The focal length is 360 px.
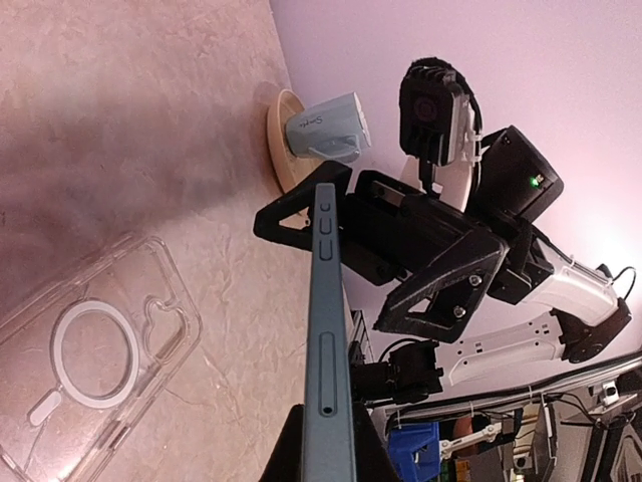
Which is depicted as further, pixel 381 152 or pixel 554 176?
pixel 381 152

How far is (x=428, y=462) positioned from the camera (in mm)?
760

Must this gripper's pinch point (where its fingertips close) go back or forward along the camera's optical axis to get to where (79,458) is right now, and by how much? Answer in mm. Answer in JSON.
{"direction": "forward", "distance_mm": 22}

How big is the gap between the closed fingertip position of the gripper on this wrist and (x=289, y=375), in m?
0.28

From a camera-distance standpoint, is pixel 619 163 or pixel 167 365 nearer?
pixel 167 365

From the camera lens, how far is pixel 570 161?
57.8cm

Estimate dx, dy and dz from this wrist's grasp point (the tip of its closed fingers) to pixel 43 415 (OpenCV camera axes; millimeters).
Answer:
(-122, 25, 13)

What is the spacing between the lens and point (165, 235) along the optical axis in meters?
0.22

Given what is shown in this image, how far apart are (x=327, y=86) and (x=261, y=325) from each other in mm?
526

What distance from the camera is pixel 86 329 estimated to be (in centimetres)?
14.5

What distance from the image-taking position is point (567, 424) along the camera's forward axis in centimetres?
68.2

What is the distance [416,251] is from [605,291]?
0.32 metres

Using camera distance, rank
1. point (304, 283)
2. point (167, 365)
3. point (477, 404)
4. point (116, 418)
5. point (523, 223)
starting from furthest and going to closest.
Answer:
1. point (477, 404)
2. point (304, 283)
3. point (523, 223)
4. point (167, 365)
5. point (116, 418)

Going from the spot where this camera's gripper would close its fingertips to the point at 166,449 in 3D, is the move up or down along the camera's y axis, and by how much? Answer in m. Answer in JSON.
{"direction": "down", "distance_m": 0.072}

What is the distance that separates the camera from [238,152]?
353mm

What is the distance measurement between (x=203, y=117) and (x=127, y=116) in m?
0.10

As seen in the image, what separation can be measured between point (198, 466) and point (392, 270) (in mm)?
186

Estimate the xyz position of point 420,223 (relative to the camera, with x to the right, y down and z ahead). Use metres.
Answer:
(0.061, -0.011, 0.214)

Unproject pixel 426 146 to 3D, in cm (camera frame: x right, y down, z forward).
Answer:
(5.9, -5.4, 19.0)

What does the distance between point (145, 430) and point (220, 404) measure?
0.254ft

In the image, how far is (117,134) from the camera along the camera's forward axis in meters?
0.19

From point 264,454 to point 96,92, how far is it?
0.997 feet

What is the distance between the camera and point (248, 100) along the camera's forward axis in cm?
40.1

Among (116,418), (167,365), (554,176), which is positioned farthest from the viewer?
(554,176)

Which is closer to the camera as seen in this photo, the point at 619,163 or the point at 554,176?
the point at 554,176

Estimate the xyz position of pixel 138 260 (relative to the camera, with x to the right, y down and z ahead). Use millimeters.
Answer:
(-110, 11, 193)

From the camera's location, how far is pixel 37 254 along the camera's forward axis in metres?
0.13
